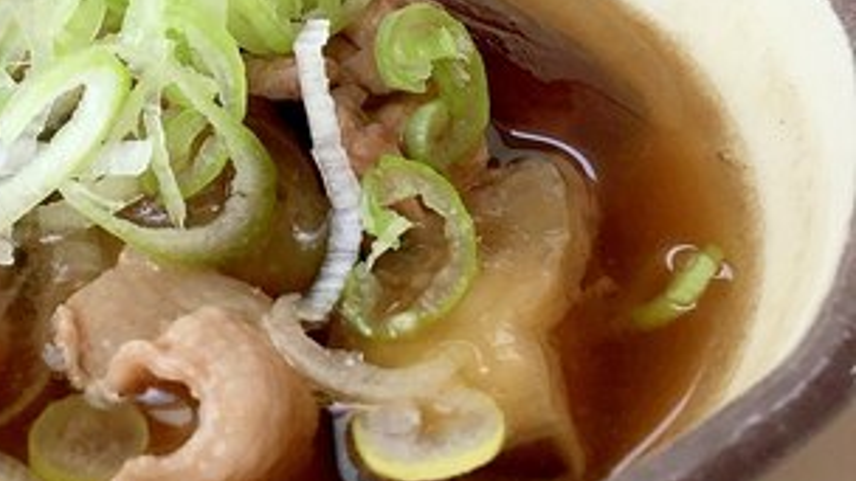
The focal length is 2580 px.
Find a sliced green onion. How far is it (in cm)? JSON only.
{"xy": [223, 226], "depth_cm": 23.8}
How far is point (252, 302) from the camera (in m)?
0.235
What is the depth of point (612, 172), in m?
0.256
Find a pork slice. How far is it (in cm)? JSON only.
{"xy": [139, 310], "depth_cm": 23.4}
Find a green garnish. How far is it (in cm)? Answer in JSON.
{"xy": [150, 37], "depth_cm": 24.0}
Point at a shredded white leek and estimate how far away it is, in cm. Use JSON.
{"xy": [330, 175], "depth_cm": 24.0}
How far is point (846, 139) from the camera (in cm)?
23.1
